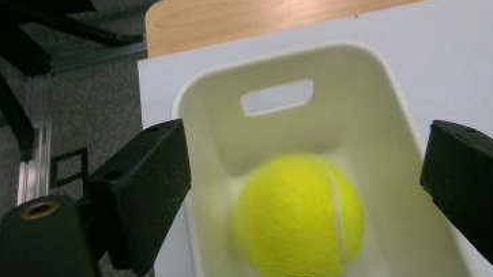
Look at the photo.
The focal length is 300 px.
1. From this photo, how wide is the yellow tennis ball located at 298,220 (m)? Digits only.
0.068
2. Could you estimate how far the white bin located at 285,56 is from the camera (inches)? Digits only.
5.7
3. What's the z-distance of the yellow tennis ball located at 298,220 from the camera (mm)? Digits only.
143
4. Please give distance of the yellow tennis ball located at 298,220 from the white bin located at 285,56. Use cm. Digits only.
8.0
